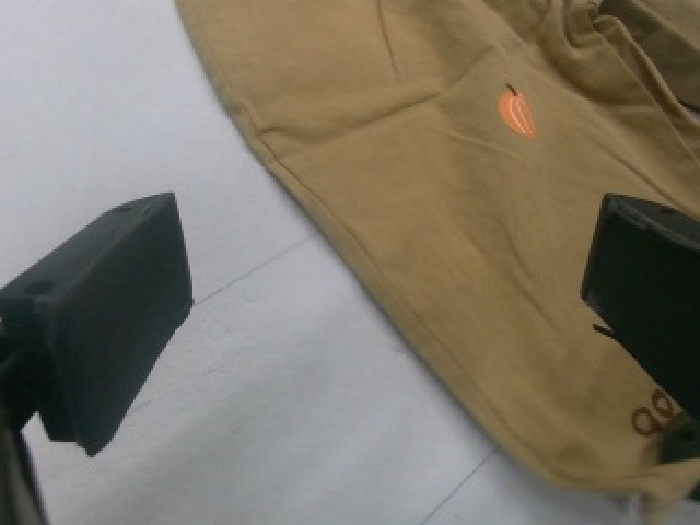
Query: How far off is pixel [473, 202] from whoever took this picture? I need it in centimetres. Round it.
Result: The depth is 19 cm.
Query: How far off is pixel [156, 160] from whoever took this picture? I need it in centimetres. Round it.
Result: The depth is 18 cm.
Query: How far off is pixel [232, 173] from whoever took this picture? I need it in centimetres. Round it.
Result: The depth is 18 cm.
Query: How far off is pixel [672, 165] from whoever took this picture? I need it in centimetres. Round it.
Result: The depth is 20 cm.
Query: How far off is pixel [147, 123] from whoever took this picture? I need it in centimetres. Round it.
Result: The depth is 19 cm.
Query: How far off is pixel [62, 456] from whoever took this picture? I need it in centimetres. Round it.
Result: The depth is 13 cm.
